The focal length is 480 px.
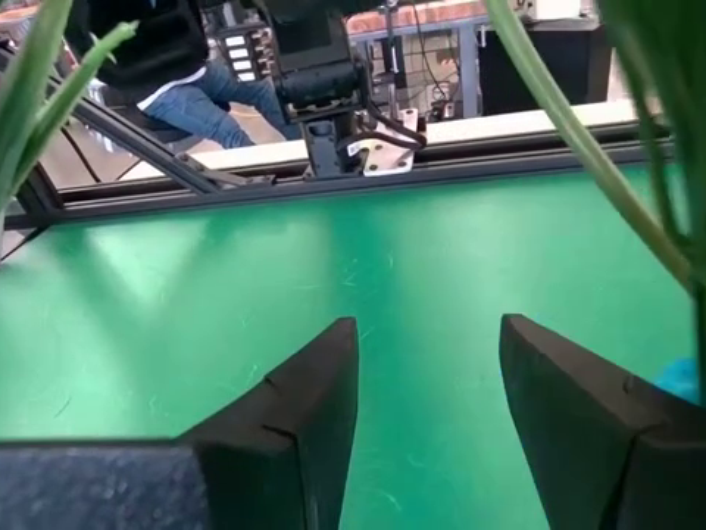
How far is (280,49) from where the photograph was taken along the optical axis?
41.5 centimetres

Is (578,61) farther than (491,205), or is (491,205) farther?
(578,61)

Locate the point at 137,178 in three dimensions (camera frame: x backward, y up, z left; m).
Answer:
(-0.622, 0.110, 0.274)

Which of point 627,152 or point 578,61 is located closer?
point 627,152

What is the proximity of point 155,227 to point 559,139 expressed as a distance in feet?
1.439

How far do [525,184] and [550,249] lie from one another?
0.358 ft

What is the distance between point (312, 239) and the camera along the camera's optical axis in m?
0.442

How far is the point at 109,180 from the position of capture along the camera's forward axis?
0.642 metres

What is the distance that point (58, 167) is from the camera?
0.601 metres

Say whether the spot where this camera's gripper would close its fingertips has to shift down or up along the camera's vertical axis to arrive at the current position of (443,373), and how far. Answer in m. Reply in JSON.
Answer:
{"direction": "down", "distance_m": 0.046}

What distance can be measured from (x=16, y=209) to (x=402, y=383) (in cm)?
52.9

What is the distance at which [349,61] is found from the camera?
0.422 metres

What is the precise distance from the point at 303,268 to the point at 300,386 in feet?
1.103

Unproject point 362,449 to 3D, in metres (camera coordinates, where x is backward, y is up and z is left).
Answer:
(-0.252, -0.097, -0.006)

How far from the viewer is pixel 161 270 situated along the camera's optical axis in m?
0.452

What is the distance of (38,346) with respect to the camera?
15.37 inches

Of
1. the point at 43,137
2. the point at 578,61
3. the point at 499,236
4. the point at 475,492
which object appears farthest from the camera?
the point at 578,61

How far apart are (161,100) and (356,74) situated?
2018 mm

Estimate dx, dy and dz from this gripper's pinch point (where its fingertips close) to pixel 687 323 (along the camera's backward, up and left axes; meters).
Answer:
(-0.162, -0.017, -0.183)

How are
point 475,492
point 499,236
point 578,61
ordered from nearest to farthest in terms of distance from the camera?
point 475,492 < point 499,236 < point 578,61

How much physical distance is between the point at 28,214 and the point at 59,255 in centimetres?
10.0

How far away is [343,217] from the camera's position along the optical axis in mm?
465

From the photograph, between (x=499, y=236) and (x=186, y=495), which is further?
(x=499, y=236)

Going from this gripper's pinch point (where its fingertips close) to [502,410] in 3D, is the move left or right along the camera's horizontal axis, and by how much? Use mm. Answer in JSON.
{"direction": "right", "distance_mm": 64}

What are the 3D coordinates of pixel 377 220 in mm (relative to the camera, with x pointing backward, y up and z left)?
(-446, 42, -24)

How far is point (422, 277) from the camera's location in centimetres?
36.2

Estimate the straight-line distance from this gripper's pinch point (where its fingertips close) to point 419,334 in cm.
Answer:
20.8
